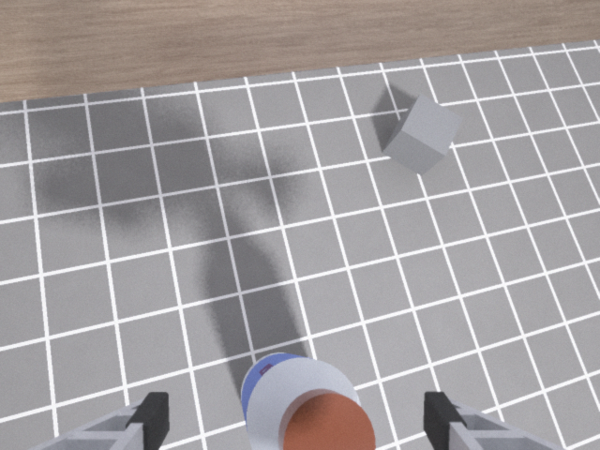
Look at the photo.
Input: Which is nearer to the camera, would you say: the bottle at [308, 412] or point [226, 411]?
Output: That would be the bottle at [308, 412].
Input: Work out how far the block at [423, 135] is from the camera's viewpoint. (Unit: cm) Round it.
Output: Maybe 27 cm.
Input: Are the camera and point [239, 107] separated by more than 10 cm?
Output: Yes.
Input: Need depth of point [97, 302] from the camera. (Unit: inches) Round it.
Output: It's about 10 in away.
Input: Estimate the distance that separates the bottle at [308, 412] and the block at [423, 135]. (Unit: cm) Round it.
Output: Roughly 21 cm.
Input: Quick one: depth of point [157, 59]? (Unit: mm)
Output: Point [157, 59] sits about 1346 mm away.
